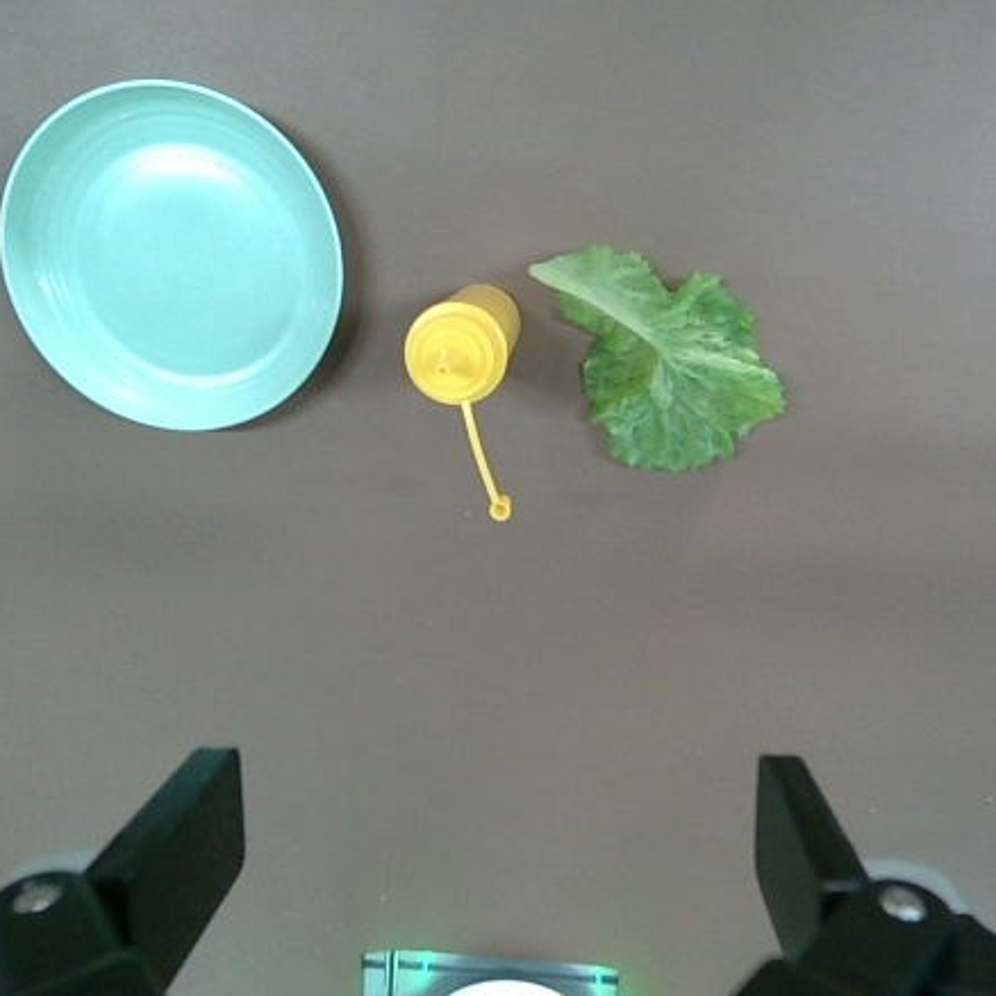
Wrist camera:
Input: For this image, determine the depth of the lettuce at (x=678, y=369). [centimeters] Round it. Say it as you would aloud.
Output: fifty-three centimetres
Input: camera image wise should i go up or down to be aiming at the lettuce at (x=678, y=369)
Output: up
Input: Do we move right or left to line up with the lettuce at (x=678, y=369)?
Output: right
